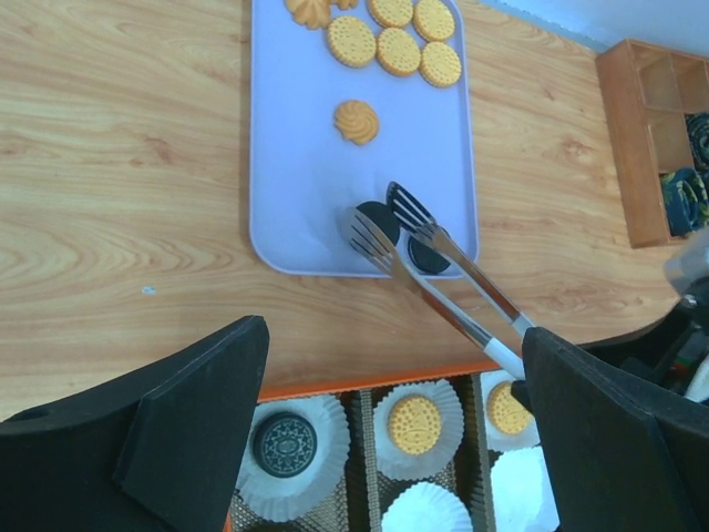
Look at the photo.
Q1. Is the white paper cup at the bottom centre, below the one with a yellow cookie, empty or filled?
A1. The part of that paper cup in view looks empty.

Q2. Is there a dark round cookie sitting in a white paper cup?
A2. Yes, a dark round cookie sits in a white paper cup near the bottom of the photo.

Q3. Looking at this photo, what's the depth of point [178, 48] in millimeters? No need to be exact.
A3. 390 mm from the camera.

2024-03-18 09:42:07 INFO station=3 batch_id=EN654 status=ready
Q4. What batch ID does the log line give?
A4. The log line gives the batch ID as EN654.

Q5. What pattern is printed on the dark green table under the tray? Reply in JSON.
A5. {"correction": "The table is not dark green; it is a light brown wood colour.", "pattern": "wood grain"}

